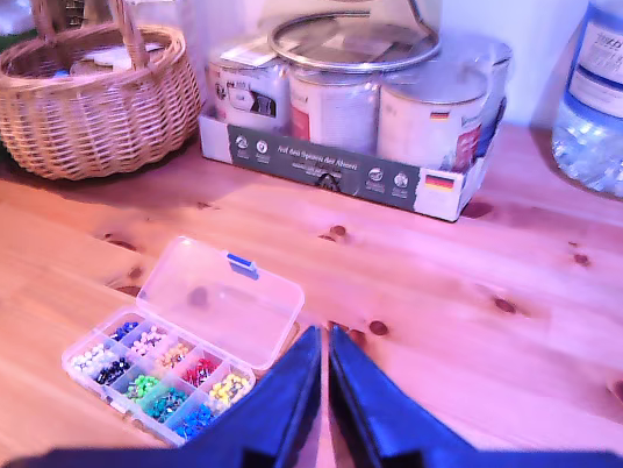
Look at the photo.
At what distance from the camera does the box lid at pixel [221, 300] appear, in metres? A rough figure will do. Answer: It's about 0.43 m away.
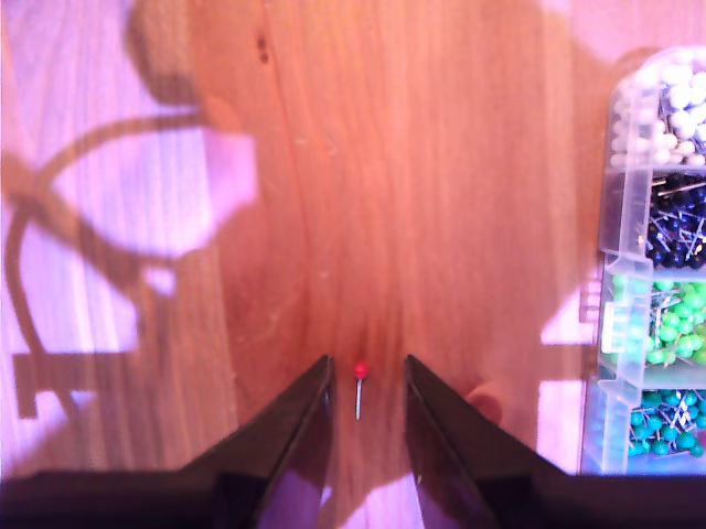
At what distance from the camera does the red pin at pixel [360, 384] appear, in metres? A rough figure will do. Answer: It's about 0.13 m away.
